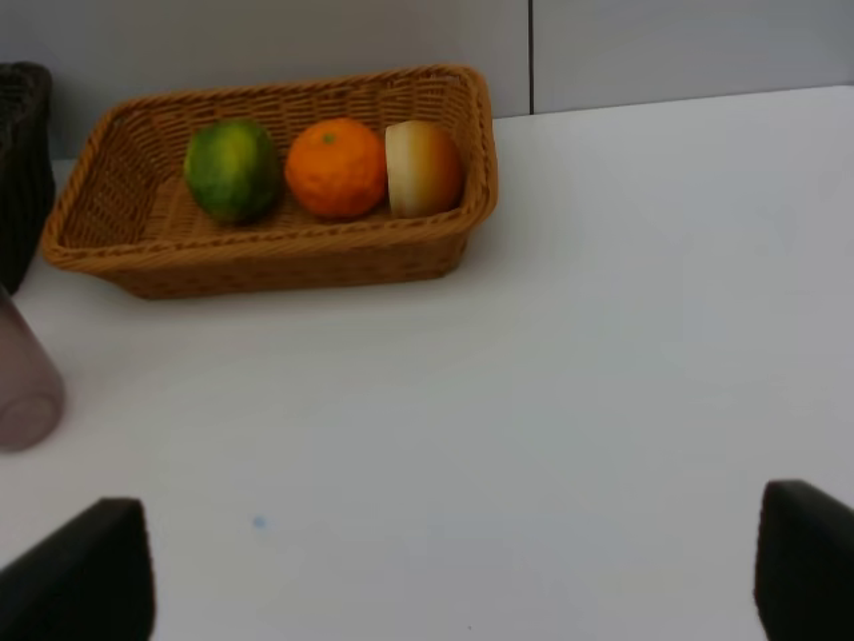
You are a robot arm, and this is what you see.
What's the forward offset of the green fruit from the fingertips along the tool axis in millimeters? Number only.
397

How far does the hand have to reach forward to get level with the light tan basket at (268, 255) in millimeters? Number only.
324

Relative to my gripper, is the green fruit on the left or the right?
left

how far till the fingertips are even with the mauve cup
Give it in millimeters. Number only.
273

